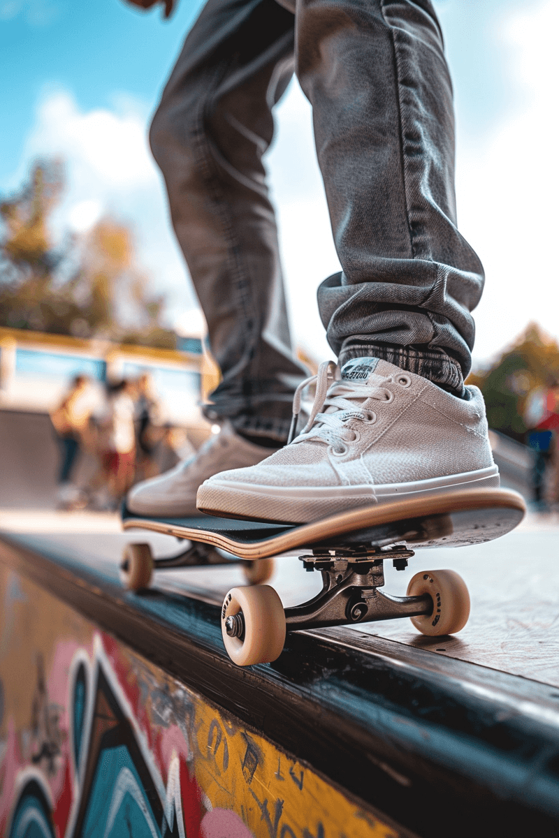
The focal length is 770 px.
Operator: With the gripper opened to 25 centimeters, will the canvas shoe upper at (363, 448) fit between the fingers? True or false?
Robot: True.
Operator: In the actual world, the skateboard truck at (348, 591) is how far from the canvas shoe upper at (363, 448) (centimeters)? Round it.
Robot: That's roughly 12 centimeters.
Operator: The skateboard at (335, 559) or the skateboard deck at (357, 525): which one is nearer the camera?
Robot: Looks like the skateboard deck.
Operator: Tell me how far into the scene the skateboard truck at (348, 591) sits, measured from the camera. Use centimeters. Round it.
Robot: About 64 centimeters.
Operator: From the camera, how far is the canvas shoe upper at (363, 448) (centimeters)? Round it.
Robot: It's roughly 63 centimeters from the lens.
